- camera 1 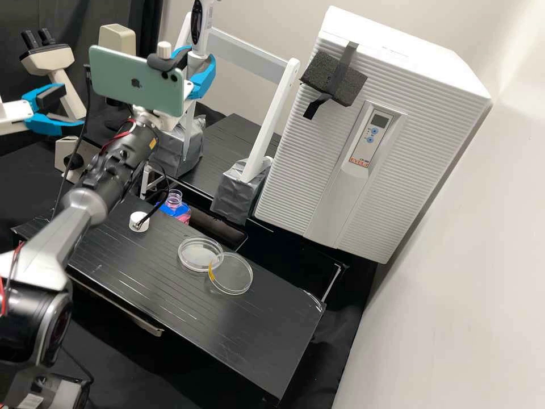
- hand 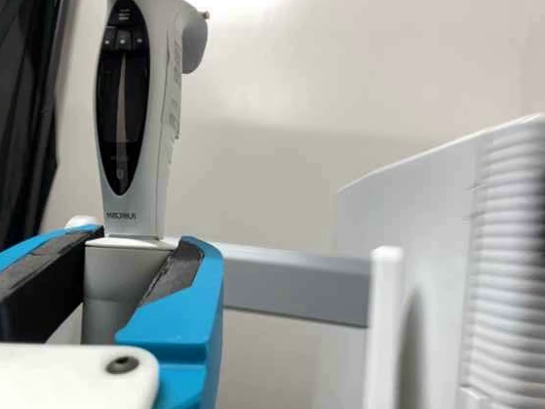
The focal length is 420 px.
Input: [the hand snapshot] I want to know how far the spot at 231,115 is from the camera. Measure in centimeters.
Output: about 107.4 cm
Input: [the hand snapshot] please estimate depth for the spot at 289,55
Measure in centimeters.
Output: about 107.5 cm
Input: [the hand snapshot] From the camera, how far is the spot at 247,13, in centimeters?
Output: about 110.6 cm
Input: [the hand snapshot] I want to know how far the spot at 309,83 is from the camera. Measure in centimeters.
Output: about 105.9 cm
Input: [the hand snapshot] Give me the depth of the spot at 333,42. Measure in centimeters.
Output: about 106.3 cm
